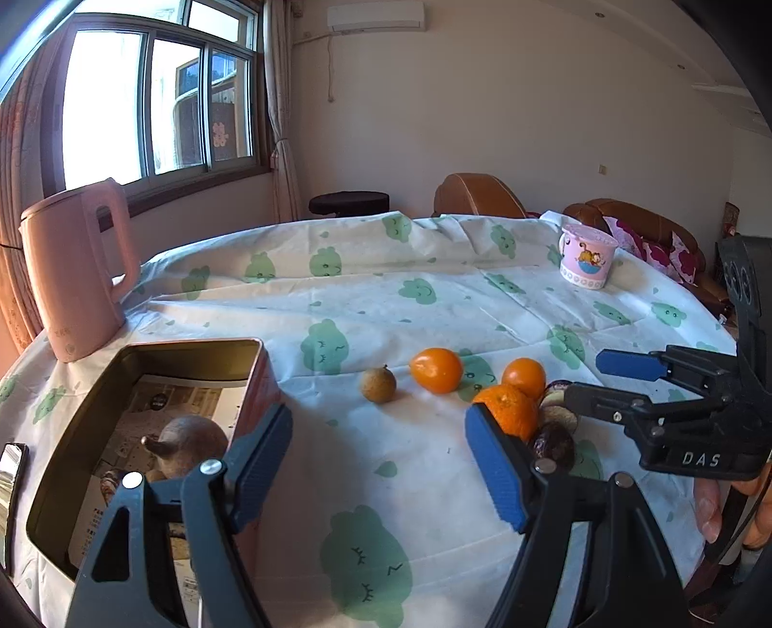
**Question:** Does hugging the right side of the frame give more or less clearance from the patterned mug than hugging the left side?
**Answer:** less

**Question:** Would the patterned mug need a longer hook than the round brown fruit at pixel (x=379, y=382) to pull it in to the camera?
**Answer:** yes

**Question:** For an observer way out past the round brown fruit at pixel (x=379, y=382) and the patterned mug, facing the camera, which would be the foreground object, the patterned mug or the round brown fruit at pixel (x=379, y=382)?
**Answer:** the patterned mug

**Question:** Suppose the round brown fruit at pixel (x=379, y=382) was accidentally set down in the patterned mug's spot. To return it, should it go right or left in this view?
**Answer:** left

